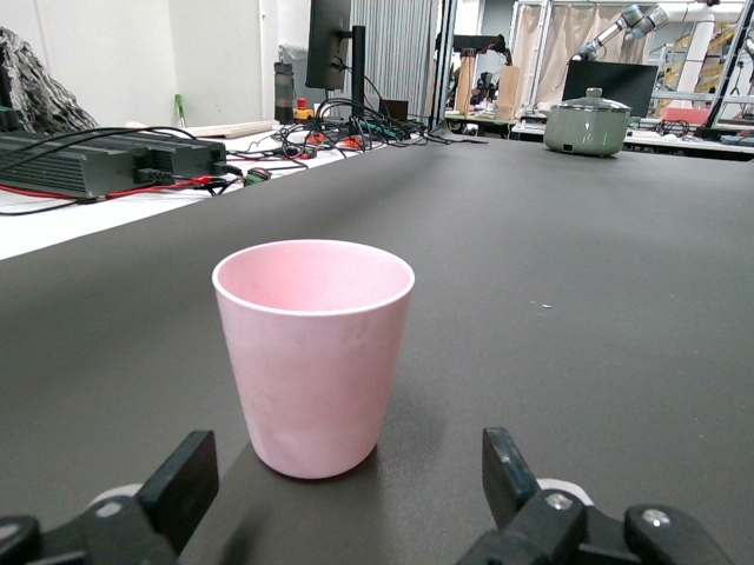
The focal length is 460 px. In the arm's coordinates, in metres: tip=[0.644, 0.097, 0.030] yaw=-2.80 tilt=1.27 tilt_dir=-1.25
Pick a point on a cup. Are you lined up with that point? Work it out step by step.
Cup: at (312, 354)
Spot straight below the gripper: (352, 459)
Offset right in the picture ≈ -0.014 m
Offset up in the picture ≈ 0.002 m
Picture right, in the arm's axes = (cos(yaw), sin(yaw)) = (cos(-2.80), sin(-2.80)) = (-0.942, -0.335)
Picture up, in the arm's axes = (-sin(yaw), cos(yaw)) = (0.335, -0.942)
Move = offset right × picture right + offset up × picture up = -0.014 × (-0.942, -0.335) + 0.002 × (0.335, -0.942) = (0.014, 0.003) m
Target = tip + move = (0.644, 0.097) + (0.014, 0.003) = (0.658, 0.100) m
Distance to move = √(0.014² + 0.003²) = 0.014 m
Lined up (within 0.02 m)? 0.014 < 0.02, so yes
